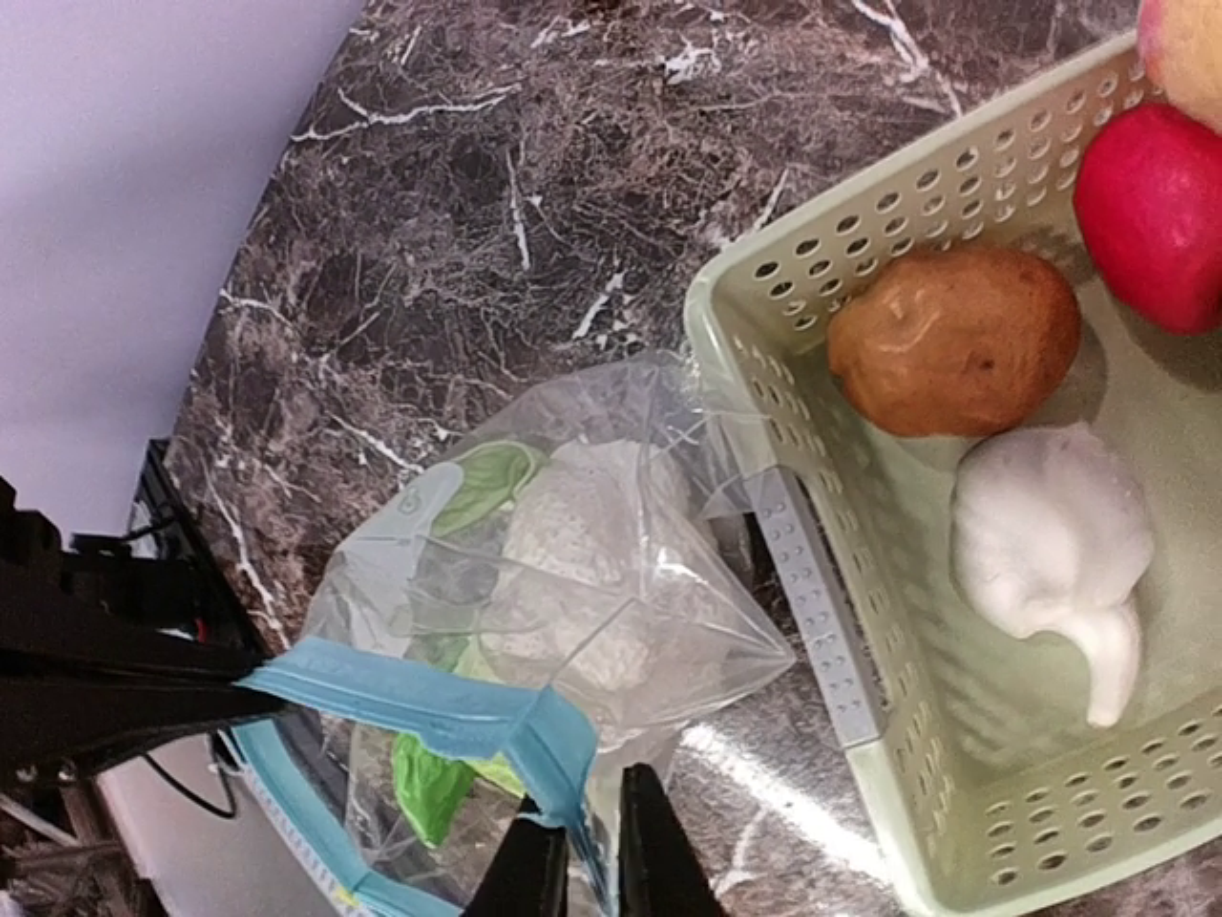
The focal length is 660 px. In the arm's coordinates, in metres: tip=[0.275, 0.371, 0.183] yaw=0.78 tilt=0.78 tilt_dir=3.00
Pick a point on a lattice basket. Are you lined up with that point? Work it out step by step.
Lattice basket: pixel (1007, 807)
Going straight down, the gripper lands at: (822, 649)
Offset right in the image ≈ 0.075 m
Offset up in the image ≈ -0.056 m
Image right, in the arm's axes = (cos(yaw), sin(yaw)) = (cos(0.78), sin(0.78)) = (0.711, 0.703)
Image up, in the arm's axes = (-sin(yaw), cos(yaw)) = (-0.703, 0.711)
Move = offset right × image right + offset up × image up = 0.075 × (0.711, 0.703) + (-0.056) × (-0.703, 0.711) = (0.093, 0.013) m
New position = tip + move = (0.275, 0.371) + (0.093, 0.013) = (0.368, 0.384) m
Length of the move = √(0.093² + 0.013²) = 0.094 m
Lined up (within 0.02 m)? 0.094 ≥ 0.02, so no
